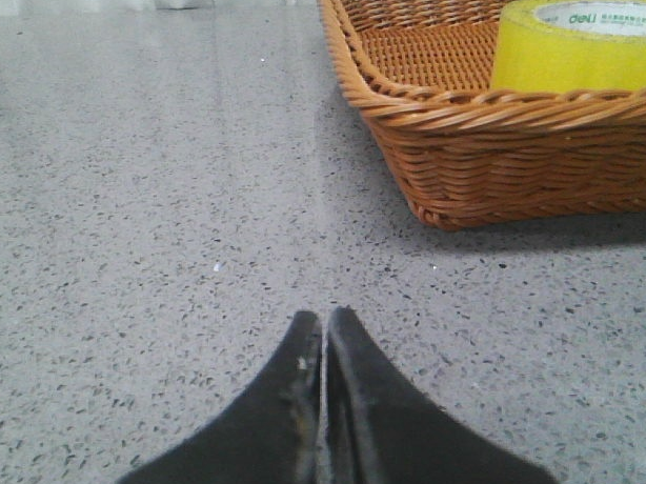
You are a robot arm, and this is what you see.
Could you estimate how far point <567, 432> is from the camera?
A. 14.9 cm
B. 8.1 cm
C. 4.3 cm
A

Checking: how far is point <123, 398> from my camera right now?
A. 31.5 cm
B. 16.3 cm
B

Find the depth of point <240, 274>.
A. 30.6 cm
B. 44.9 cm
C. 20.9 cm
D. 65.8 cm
C

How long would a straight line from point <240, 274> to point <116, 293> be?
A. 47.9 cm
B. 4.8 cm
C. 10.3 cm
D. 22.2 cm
B

